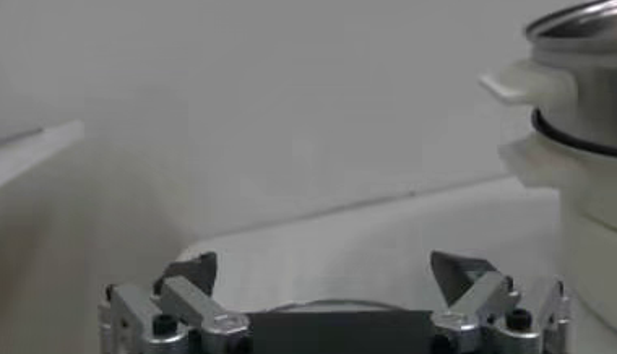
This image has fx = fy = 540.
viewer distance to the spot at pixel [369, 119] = 71 cm
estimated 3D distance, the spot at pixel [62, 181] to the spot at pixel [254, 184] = 28 cm
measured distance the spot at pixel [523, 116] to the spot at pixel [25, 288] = 76 cm
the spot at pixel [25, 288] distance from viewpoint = 82 cm
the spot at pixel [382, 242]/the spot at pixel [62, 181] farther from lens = The spot at pixel [62, 181]
